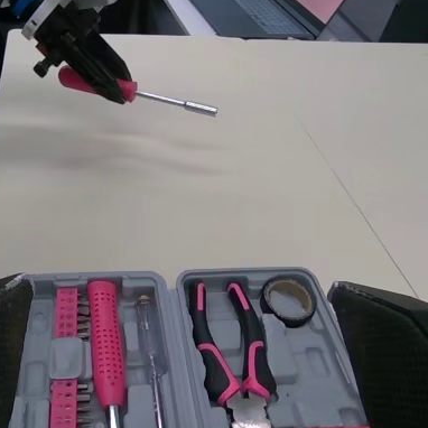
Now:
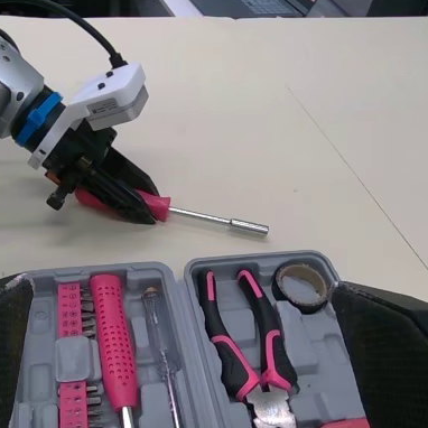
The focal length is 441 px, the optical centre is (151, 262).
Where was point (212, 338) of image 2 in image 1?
[198, 346]
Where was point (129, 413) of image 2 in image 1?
[115, 411]
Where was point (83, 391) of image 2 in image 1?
[74, 388]
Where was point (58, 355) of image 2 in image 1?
[53, 354]
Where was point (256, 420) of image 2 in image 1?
[233, 424]
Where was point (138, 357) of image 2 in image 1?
[128, 360]
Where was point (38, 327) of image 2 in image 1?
[36, 328]
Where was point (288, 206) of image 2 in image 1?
[282, 224]
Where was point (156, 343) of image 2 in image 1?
[145, 347]
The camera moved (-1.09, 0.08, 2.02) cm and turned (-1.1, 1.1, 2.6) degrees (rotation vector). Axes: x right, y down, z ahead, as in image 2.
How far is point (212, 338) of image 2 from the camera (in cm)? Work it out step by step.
In image 1: (198, 346)
Lens distortion: small
Without the rotation = (198, 346) rotated by (1.1, -1.1, -2.6) degrees = (193, 335)
Shift in x = 193 - 212 = -19 px
Pixels from centre = 193 - 151 = 42 px
Depth = (focal length × move right - pixels from centre × move ahead) / shift = (441 × (-1.09) - 42 × 2.02) / (-19) = (-480.69 - 84.84) / (-19) = -565.53 / (-19) = 29.8 cm
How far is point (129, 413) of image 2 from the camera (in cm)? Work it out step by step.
In image 1: (115, 411)
Lens distortion: small
Without the rotation = (115, 411) rotated by (1.1, -1.1, -2.6) degrees = (113, 404)
Shift in x = 113 - 129 = -16 px
Pixels from centre = 113 - 151 = -38 px
Depth = (focal length × move right - pixels from centre × move ahead) / shift = (441 × (-1.09) - (-38) × 2.02) / (-16) = (-480.69 - (-76.76)) / (-16) = -403.93 / (-16) = 25.2 cm
